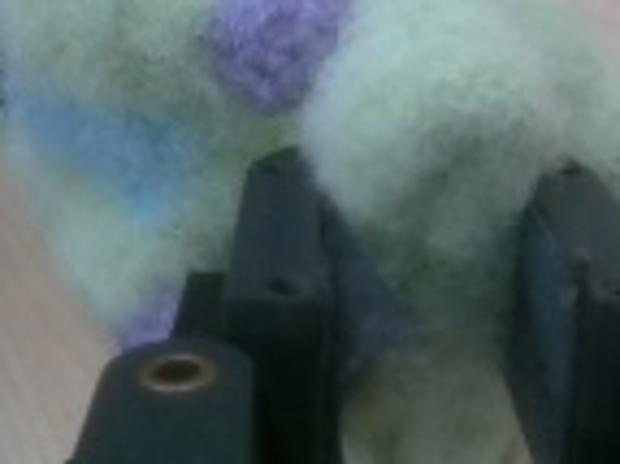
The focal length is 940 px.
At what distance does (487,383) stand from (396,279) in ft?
0.052

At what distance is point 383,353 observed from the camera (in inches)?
3.67

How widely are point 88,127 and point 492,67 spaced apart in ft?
0.176

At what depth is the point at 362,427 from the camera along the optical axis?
9.6 cm

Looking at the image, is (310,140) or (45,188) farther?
(45,188)

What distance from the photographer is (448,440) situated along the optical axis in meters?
0.099

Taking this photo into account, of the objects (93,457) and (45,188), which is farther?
(45,188)

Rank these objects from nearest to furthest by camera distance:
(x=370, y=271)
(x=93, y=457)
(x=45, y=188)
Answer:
(x=93, y=457) → (x=370, y=271) → (x=45, y=188)

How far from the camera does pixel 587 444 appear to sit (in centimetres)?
7.5

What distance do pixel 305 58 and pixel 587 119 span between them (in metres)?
0.030

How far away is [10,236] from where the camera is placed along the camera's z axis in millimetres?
208

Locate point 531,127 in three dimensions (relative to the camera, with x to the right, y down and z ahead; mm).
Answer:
(21, -10, 87)

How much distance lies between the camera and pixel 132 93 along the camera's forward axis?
0.112m

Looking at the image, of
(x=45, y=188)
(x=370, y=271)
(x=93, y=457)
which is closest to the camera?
(x=93, y=457)

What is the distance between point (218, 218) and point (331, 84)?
0.022m

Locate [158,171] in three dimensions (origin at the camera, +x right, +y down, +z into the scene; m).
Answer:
(-0.017, -0.007, 0.108)

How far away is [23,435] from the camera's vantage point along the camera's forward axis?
0.183 meters

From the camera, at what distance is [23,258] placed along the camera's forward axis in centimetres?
20.3

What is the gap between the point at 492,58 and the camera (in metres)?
0.085

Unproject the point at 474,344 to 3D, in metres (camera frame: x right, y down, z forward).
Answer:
(0.017, 0.011, 0.095)

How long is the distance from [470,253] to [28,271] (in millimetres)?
133
